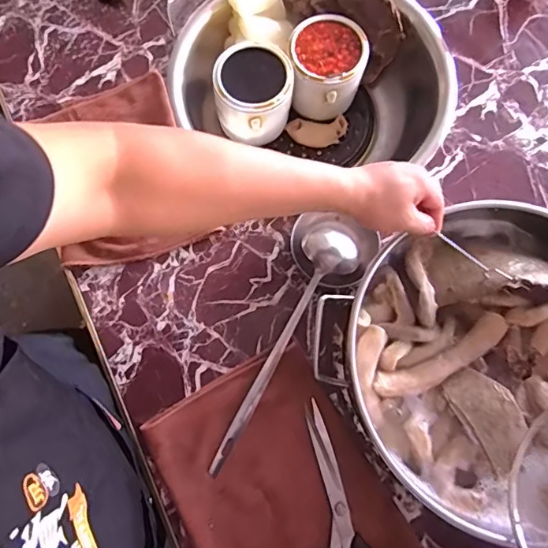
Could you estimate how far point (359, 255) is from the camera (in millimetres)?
633

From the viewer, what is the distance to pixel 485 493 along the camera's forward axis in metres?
0.565

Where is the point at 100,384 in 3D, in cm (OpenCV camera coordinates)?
(-22.7, 14.0, 61.5)

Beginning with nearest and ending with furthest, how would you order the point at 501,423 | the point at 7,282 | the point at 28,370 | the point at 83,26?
the point at 28,370, the point at 501,423, the point at 83,26, the point at 7,282

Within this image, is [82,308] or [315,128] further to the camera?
[315,128]

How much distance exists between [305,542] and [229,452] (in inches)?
5.19

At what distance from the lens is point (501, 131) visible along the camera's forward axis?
708 mm

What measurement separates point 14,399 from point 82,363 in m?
0.346

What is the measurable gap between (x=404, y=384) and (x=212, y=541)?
0.962 ft

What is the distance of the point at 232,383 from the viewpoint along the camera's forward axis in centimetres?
62.3

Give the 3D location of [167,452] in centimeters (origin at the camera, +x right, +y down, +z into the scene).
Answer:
(-13.4, 21.8, 60.3)

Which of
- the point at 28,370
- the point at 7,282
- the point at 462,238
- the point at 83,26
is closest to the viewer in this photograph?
the point at 28,370

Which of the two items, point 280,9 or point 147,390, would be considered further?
point 280,9

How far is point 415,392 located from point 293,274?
0.684 ft

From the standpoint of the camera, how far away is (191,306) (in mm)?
646

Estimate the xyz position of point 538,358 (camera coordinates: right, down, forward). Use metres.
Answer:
(0.316, 0.097, 0.602)

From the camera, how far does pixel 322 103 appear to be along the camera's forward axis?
0.759 meters

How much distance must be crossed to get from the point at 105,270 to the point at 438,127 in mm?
538

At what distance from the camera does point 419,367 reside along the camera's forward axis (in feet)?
1.959

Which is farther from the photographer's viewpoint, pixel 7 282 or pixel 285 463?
pixel 7 282

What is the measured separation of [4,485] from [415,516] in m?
0.499

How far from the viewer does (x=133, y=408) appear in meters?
0.618

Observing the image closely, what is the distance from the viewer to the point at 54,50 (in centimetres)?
71.8
